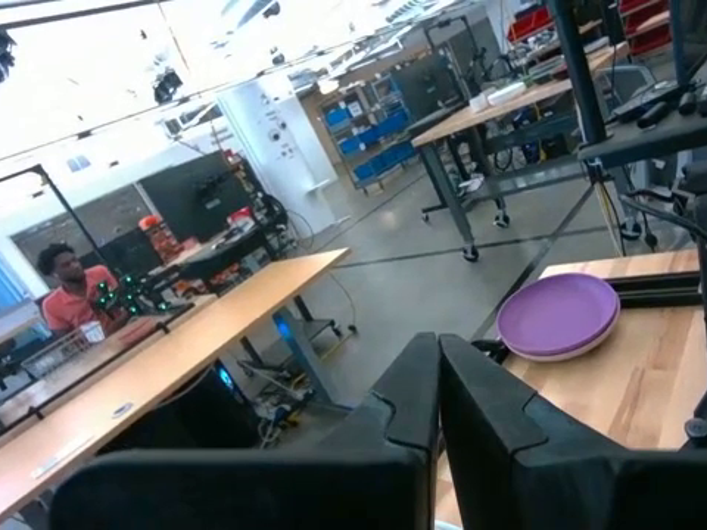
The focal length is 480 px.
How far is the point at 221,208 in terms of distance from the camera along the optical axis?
3.097m

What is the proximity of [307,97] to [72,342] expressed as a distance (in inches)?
155.57

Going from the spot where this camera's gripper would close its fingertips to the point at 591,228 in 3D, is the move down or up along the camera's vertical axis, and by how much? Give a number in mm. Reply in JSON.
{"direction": "up", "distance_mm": 261}

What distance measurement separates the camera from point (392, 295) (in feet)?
11.972

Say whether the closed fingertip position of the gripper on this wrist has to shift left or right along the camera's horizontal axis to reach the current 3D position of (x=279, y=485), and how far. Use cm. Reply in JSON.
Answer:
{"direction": "left", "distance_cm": 2.5}

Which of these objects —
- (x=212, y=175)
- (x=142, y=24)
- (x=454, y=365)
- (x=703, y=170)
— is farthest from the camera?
(x=142, y=24)

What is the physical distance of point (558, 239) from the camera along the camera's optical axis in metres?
3.139

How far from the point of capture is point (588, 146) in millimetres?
1175

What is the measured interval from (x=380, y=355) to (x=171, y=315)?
1.198 meters

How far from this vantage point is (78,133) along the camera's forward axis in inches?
174.52

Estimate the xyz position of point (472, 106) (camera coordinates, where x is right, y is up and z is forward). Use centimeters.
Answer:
(78.3, 104.1, 308.4)

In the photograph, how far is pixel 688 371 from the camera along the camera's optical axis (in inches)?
22.66

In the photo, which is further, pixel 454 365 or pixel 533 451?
pixel 454 365

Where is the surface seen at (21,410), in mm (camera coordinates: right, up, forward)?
(-1473, -648, 2235)

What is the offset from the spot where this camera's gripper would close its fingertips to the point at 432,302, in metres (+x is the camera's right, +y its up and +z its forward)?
(0.524, -0.237, 3.121)

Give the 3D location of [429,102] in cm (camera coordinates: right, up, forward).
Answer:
(62.0, 131.8, 383.2)

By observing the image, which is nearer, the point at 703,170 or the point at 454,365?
the point at 454,365

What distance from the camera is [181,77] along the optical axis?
191.07 inches

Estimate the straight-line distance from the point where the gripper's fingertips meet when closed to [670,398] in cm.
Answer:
60.3

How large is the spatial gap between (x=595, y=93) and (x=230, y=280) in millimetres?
2431

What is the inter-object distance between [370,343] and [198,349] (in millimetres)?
1386

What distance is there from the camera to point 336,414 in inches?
99.84

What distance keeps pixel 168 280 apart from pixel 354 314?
1.342m

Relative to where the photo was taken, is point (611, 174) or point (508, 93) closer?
point (611, 174)

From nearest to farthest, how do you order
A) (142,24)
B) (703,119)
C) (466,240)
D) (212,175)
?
(703,119) → (212,175) → (466,240) → (142,24)

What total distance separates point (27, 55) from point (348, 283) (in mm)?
3105

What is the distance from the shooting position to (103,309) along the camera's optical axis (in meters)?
2.940
